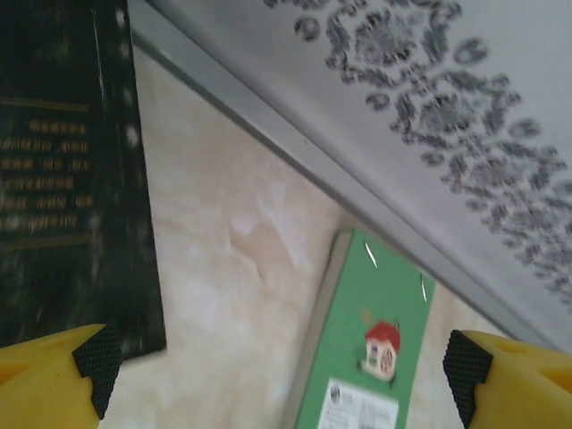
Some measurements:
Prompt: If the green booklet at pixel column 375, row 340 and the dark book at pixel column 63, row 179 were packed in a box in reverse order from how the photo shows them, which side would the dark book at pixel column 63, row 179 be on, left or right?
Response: right

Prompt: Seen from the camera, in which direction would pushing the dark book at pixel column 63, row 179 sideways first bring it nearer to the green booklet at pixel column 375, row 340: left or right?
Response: right

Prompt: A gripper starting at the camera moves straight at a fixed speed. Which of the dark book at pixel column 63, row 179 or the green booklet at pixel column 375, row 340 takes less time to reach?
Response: the dark book

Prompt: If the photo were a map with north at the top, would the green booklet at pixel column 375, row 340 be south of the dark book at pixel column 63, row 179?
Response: yes

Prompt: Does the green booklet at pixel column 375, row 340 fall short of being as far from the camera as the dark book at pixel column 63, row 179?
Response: no

